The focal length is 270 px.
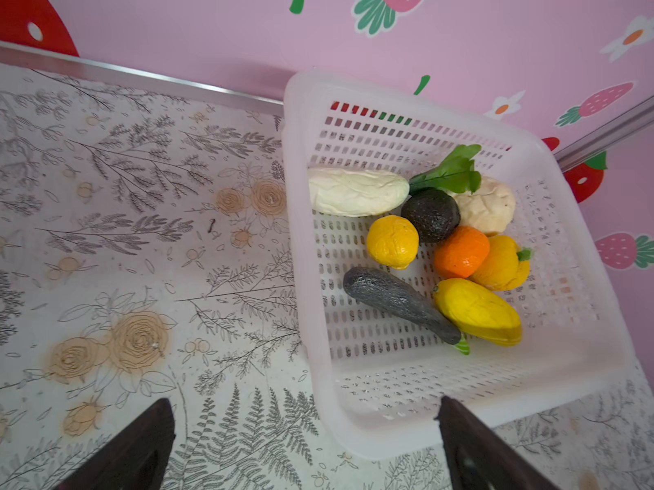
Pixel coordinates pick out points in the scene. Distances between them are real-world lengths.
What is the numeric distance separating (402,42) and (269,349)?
14.08 inches

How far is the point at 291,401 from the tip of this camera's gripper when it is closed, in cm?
16.7

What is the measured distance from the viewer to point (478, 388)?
0.224 metres

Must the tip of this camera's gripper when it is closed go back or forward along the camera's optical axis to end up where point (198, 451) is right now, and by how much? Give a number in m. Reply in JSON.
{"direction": "forward", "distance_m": 0.106}

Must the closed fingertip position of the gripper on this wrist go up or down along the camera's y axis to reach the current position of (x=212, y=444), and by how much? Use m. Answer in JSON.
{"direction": "down", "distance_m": 0.091}

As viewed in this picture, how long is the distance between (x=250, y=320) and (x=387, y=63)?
0.335 meters

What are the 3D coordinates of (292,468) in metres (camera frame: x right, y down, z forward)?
(-0.029, 0.175, 0.220)

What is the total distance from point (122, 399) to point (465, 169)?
0.366m

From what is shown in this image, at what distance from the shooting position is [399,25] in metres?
0.324

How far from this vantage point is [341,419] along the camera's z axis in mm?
149

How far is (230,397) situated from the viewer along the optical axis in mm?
218

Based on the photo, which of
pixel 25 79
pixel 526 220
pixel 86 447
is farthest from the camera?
pixel 526 220

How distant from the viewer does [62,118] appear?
0.235 metres

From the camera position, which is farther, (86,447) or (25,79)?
(25,79)

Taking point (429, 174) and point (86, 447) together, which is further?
point (429, 174)

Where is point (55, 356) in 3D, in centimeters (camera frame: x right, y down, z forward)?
(-19.5, 7.5, 17.9)

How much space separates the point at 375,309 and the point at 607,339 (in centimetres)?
23.8

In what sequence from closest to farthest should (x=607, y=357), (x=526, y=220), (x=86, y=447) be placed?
1. (x=86, y=447)
2. (x=607, y=357)
3. (x=526, y=220)

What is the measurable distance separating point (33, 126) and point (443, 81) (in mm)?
466

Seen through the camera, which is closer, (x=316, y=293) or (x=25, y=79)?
(x=316, y=293)

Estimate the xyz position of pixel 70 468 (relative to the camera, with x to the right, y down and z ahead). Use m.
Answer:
(-0.171, 0.140, 0.164)

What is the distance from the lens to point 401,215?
1.098ft

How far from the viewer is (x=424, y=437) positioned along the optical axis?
0.168 meters

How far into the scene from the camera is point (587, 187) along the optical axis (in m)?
0.620

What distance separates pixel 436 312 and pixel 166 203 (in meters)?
0.292

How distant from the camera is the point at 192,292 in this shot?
233 mm

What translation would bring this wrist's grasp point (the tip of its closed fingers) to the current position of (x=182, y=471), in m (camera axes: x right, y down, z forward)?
(-0.100, 0.102, 0.097)
